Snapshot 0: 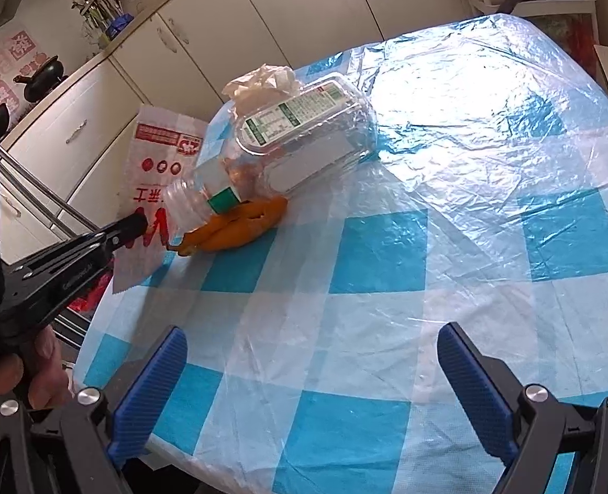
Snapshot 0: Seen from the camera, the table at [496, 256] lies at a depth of 14.4 centimetres.
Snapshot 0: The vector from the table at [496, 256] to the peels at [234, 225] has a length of 17.8 centimetres.
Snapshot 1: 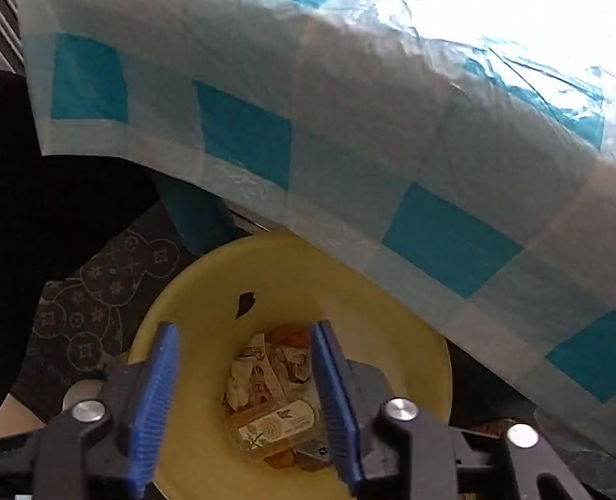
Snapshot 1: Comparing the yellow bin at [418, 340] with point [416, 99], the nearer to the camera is point [416, 99].
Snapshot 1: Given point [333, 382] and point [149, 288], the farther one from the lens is point [149, 288].
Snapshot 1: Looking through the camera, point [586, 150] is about 11.2 centimetres away.
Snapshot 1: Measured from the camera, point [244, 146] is 20.6 centimetres away.
